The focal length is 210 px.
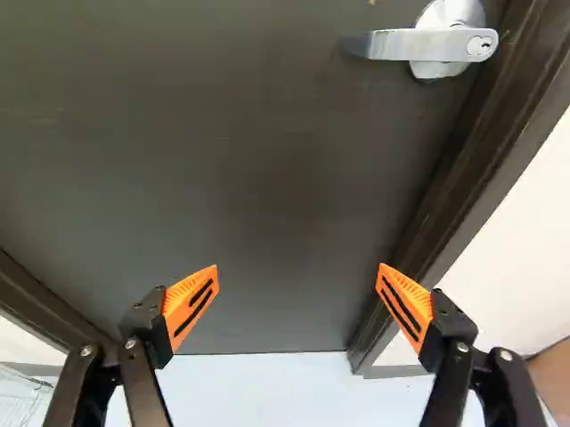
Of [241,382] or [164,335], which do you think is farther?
[241,382]

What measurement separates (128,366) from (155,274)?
1.639 feet

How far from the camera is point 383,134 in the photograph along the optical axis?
0.32 metres

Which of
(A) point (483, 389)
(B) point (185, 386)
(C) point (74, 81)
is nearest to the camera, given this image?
(A) point (483, 389)

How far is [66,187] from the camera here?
0.36 metres

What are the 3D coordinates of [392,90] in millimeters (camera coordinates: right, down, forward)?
(131, -177, 279)

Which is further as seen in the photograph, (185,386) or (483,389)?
(185,386)

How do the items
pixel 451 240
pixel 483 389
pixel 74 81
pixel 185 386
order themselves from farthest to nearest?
pixel 185 386
pixel 451 240
pixel 74 81
pixel 483 389

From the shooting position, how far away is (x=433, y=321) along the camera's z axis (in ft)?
0.37

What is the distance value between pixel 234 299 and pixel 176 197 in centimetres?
33.9

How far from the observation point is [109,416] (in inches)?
27.50

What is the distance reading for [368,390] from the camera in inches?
30.89

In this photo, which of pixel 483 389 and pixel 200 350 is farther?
pixel 200 350

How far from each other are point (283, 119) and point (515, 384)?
32.2 cm

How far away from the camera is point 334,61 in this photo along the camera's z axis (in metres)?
0.26

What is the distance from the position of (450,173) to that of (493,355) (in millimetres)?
296

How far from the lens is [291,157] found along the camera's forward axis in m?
0.33

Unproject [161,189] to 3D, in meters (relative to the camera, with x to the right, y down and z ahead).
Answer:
(-0.228, -0.059, 0.366)

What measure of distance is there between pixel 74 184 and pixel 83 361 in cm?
40.0

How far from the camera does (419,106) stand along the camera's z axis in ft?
0.96

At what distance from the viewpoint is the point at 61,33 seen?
0.751 ft

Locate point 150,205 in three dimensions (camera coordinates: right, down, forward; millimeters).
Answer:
(-261, -34, 385)

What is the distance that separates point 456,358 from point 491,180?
0.898ft
